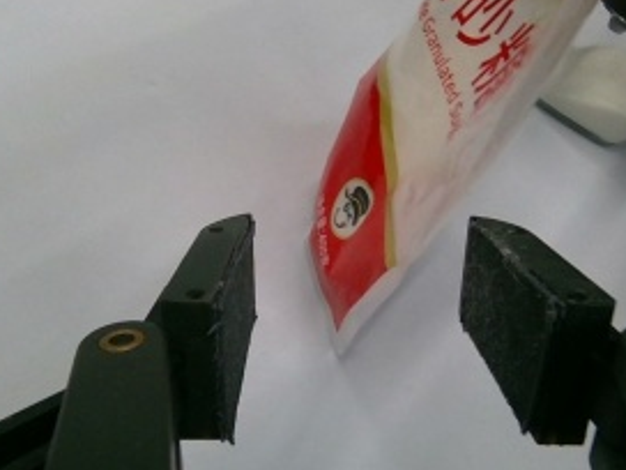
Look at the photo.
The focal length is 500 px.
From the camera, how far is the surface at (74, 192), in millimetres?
197 mm

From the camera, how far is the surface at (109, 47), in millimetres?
240 mm

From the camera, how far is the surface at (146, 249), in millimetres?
193 mm

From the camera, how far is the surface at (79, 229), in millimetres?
190 mm

